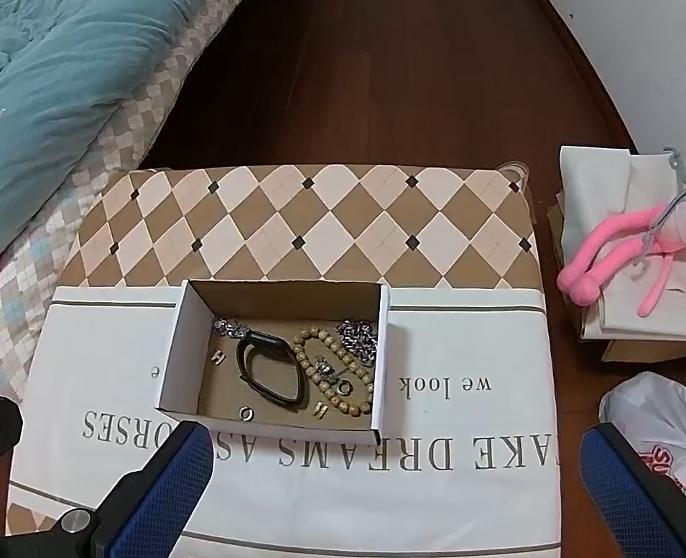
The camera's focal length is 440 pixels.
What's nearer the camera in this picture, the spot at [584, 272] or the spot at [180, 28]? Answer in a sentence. The spot at [584, 272] sits closer.
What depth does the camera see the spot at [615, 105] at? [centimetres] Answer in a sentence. Its depth is about 106.8 centimeters.
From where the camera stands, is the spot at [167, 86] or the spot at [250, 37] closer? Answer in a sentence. The spot at [167, 86] is the nearer one.
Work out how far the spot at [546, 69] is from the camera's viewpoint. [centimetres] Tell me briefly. Around 131.3 centimeters.
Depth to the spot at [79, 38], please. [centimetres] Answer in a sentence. It's about 52.7 centimeters away.
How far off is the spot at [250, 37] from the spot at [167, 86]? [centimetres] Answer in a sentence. They're about 104.3 centimeters apart.
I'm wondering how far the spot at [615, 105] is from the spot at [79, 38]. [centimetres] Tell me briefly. About 134.1 centimeters apart.
